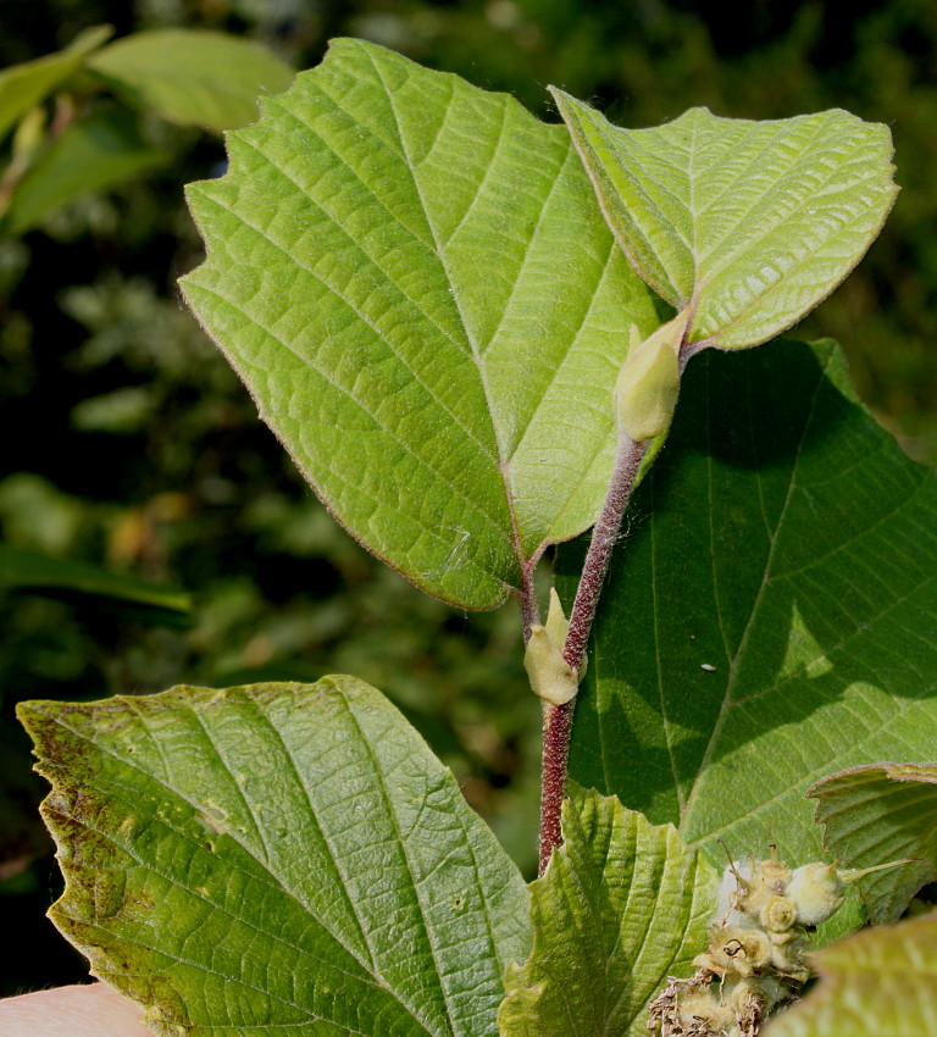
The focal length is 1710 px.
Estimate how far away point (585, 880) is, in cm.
19.6
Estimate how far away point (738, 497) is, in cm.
23.8
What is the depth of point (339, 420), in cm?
20.9
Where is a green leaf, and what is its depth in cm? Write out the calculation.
Pixel: (422, 314)
Opposite edges: (330, 50), (520, 582)
Apparent span = sqrt((520 - 330)^2 + (582 - 50)^2) = 565 px
Actual span ≈ 7.3 cm
Distance = focal length * actual span / apparent span = 1710 * 7.3 / 565 = 22.1 cm
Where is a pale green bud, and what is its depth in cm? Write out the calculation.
Pixel: (650, 381)
Opposite edges: (635, 442), (685, 310)
Apparent span = sqrt((685 - 635)^2 + (442 - 310)^2) = 141 px
Actual span ≈ 1.6 cm
Distance = focal length * actual span / apparent span = 1710 * 1.6 / 141 = 19.4 cm
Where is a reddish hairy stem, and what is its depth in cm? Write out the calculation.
Pixel: (580, 638)
Opposite edges: (539, 872), (624, 433)
Apparent span = sqrt((624 - 539)^2 + (872 - 433)^2) = 447 px
Actual span ≈ 5.3 cm
Distance = focal length * actual span / apparent span = 1710 * 5.3 / 447 = 20.3 cm
